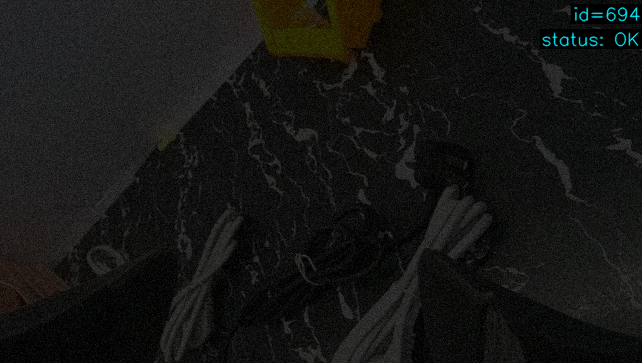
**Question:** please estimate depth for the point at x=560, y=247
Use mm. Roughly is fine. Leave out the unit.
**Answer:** 284

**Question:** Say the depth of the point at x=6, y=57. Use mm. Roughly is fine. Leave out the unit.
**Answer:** 513

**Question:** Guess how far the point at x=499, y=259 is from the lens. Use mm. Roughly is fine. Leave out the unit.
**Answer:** 305

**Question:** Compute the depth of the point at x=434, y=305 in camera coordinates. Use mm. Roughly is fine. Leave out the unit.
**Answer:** 127

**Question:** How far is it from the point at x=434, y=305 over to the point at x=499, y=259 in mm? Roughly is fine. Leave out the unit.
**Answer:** 201

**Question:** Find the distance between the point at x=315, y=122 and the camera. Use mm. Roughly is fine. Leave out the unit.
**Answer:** 463

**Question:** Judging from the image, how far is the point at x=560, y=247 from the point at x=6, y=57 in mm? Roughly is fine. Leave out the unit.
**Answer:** 606

